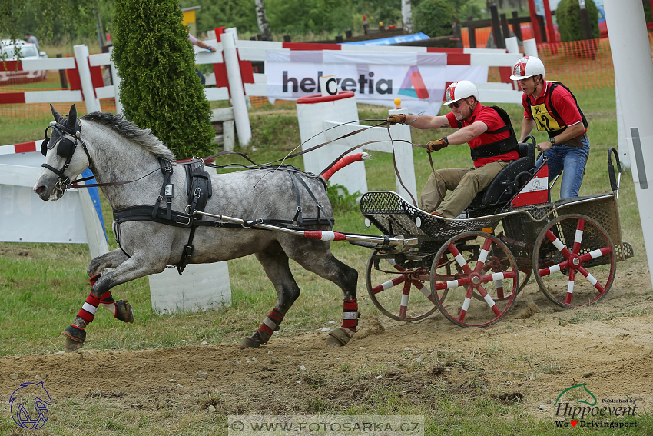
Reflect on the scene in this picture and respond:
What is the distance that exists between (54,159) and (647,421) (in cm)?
516

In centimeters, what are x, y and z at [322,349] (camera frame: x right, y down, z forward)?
(-4, 120, 1241)

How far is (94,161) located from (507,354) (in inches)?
144

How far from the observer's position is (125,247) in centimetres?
1106

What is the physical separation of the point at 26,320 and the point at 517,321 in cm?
556

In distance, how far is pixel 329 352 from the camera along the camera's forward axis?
1210cm

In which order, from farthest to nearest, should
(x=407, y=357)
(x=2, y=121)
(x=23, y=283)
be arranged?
1. (x=2, y=121)
2. (x=23, y=283)
3. (x=407, y=357)

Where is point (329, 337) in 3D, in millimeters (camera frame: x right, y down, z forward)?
(25, 1106, 12617)

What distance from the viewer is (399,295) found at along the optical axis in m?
15.9

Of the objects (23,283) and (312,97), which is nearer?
(23,283)

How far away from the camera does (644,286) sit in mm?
13836

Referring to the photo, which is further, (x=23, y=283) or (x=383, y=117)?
(x=383, y=117)

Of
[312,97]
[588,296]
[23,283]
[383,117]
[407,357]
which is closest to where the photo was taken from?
[407,357]

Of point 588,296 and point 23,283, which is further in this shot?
point 23,283

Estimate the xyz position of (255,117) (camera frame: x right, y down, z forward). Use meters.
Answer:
(-1.56, -2.22, 29.91)

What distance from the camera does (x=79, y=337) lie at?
10781 mm

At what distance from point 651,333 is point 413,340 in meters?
2.32

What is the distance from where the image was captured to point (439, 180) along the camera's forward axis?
42.7 feet

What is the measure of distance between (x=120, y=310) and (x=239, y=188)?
57.1 inches

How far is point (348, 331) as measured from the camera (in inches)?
488

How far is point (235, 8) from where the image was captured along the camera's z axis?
64.2 meters

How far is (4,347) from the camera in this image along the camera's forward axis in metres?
13.3

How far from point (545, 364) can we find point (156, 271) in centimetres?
329
